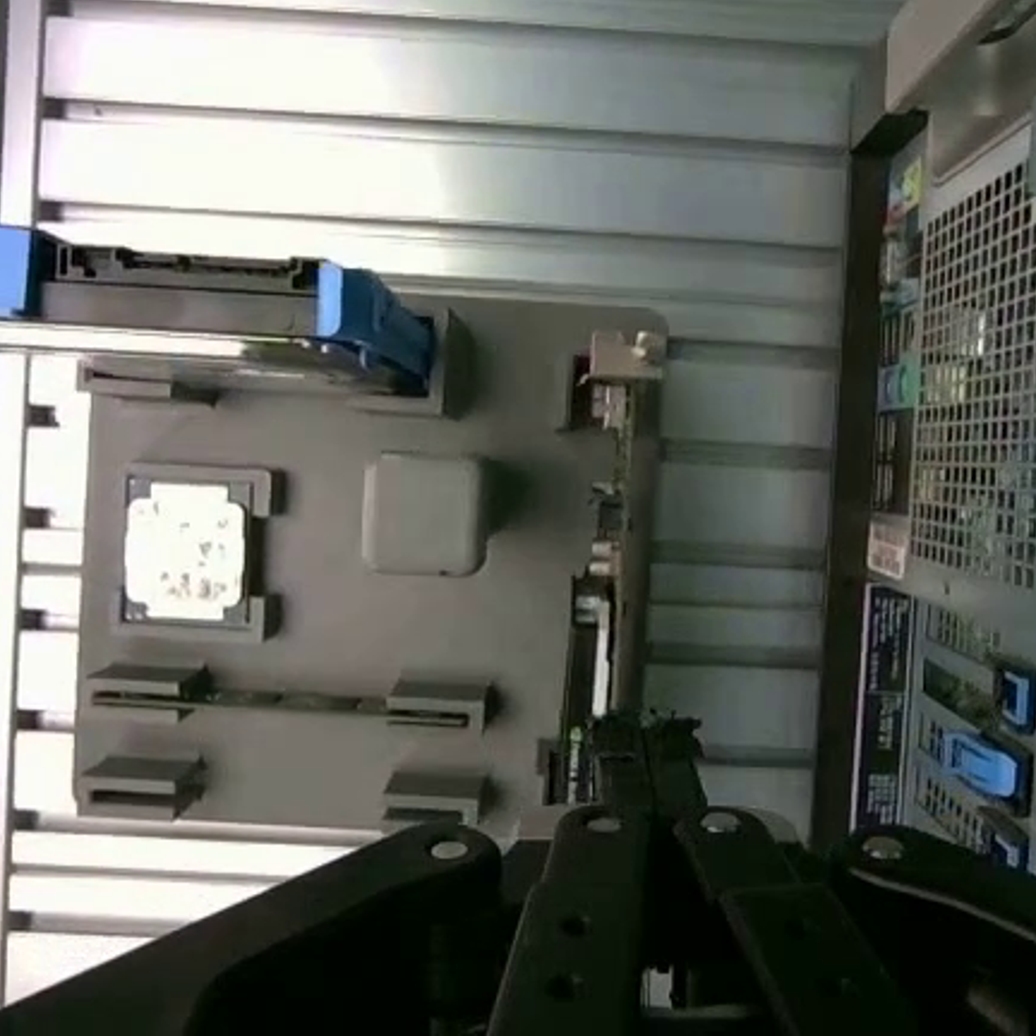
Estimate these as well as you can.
1. Which side edge of the frame is the blue clip near (360, 315) farthest from: left or right?
right
2. To put a marker next to the blue clip near (360, 315) on the side farthest from the square silver processor chip near (185, 531), should it go on the right or left of the blue clip near (360, 315) in the photo?
right
3. Scanning sideways across the image, starting from which edge, right or left, would the square silver processor chip near (185, 531) turn up later?
right
4. A rope from the camera is just long enough to reach the square silver processor chip near (185, 531). Would it reach the blue clip near (360, 315) too?
yes
5. Pushing a blind up over this picture from the bottom, which disappears first: the blue clip near (360, 315) or the square silver processor chip near (185, 531)?
the square silver processor chip
6. Moving straight at a fixed speed, which of the blue clip near (360, 315) or the square silver processor chip near (185, 531) would take the camera fewer seconds to touch?
the blue clip
